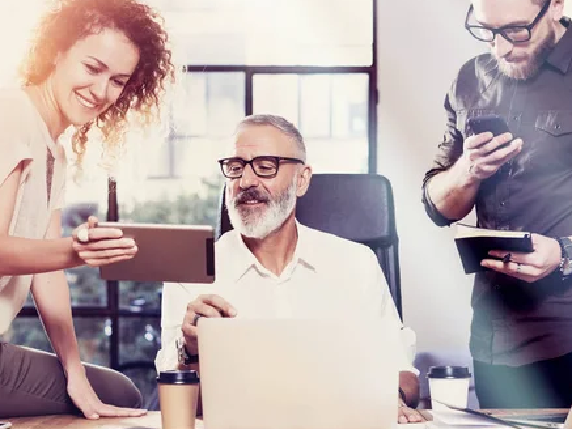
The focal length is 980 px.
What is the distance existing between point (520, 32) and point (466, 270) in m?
0.64

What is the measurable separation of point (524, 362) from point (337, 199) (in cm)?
70

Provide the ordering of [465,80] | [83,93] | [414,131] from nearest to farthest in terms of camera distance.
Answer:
[83,93], [465,80], [414,131]

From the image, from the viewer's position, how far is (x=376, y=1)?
175 inches

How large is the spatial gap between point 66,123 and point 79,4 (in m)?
0.31

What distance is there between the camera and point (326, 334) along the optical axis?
5.41 ft

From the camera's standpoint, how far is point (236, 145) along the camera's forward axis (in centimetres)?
268

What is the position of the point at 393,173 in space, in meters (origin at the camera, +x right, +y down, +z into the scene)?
(0.48, -0.19, 4.44)

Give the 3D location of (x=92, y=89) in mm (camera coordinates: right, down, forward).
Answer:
(-454, -293, 2297)

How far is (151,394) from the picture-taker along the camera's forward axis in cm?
499

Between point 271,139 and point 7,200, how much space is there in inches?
34.2

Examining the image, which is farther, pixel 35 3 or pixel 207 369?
pixel 35 3

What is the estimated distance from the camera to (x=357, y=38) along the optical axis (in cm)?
454

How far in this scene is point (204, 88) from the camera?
15.1 ft

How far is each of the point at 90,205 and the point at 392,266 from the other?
228 cm

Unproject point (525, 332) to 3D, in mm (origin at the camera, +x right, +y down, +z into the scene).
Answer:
(612, 303, 2518)

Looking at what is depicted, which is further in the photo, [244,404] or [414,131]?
[414,131]

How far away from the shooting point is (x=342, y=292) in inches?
110

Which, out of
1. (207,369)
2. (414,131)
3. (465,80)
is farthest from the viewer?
(414,131)

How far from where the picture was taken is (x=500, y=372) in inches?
102

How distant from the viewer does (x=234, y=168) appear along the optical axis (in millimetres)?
2641

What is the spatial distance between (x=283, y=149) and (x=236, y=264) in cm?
34

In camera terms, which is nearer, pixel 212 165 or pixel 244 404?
pixel 244 404
